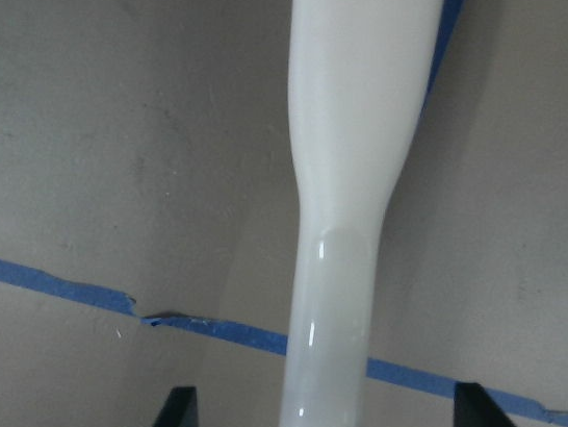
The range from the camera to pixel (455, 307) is 0.203 m.
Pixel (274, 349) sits 0.210 m from the camera.
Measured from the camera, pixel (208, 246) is 0.197 m away.
